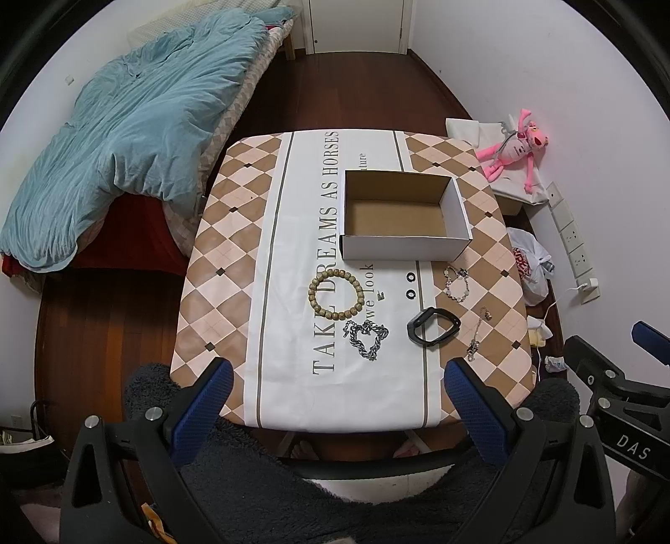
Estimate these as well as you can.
The table near (x=235, y=234) and the open cardboard box near (x=404, y=247): which of them is farther from the lens?
Options: the open cardboard box | the table
the table
The tiny dark charm near (x=380, y=295) or the spot at pixel (x=466, y=165), farther from camera?
Options: the tiny dark charm near (x=380, y=295) | the spot at pixel (x=466, y=165)
the spot at pixel (x=466, y=165)
Let me know the depth of the spot at pixel (x=156, y=315).
Options: 415 millimetres | 211 millimetres | 817 millimetres
817 millimetres
